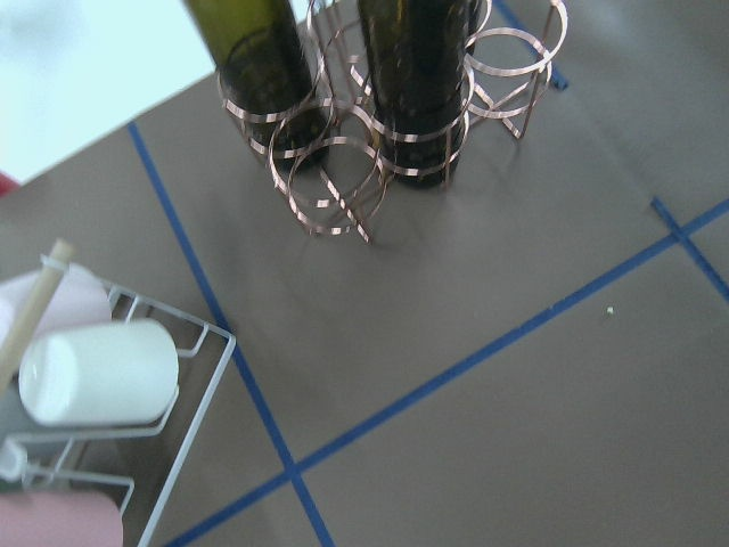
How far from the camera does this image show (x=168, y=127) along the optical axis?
0.609 meters

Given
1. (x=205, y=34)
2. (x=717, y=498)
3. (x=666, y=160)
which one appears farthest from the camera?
(x=666, y=160)

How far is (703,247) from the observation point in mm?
475

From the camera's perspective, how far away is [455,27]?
35.5cm

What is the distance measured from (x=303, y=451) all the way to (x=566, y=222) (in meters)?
0.329

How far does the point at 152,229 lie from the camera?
0.576 metres

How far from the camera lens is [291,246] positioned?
55.2cm

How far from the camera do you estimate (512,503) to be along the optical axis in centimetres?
46.3

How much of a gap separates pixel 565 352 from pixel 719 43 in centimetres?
35.1

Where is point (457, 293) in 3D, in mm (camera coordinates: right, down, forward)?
(90, 16, 516)

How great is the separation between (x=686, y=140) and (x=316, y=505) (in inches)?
19.24

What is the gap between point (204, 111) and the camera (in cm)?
60.8

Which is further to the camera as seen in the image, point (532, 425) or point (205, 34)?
point (532, 425)

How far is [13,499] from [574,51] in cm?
63.1

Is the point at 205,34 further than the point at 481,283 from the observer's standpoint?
No

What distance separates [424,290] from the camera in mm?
522

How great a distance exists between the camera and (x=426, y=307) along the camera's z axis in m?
0.517

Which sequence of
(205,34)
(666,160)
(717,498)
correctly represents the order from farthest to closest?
1. (666,160)
2. (717,498)
3. (205,34)

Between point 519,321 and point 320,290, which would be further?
point 320,290

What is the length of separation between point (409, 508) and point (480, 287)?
21.3cm

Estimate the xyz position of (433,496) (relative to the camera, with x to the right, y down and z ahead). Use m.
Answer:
(0.061, 0.196, 0.473)

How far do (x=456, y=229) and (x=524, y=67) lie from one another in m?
0.186

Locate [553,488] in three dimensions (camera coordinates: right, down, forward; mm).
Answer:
(164, 185, 462)
